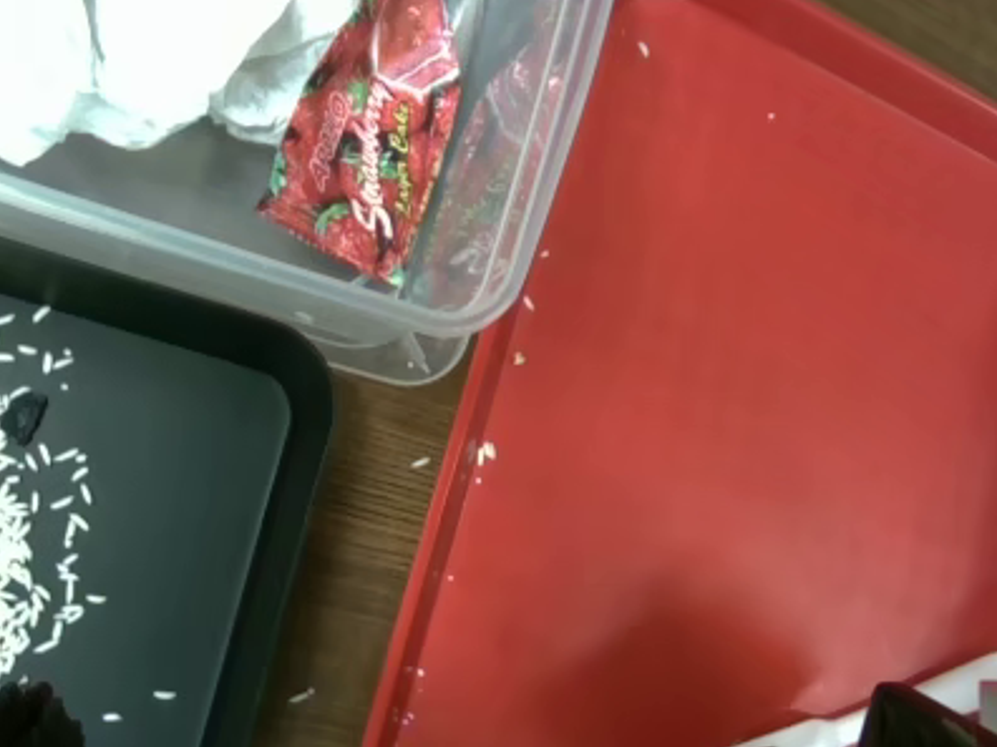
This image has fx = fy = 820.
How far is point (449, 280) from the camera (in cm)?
24.4
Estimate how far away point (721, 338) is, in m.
0.33
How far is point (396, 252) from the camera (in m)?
0.28
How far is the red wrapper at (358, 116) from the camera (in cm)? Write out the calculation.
True span ≈ 5.0 cm
Edges: (303, 98), (444, 145)
Span in the image = sqrt((444 - 303)^2 + (145 - 98)^2) = 149 px
Depth = focal length * true span / span in the image = 820 * 5.0 / 149 = 27.5 cm
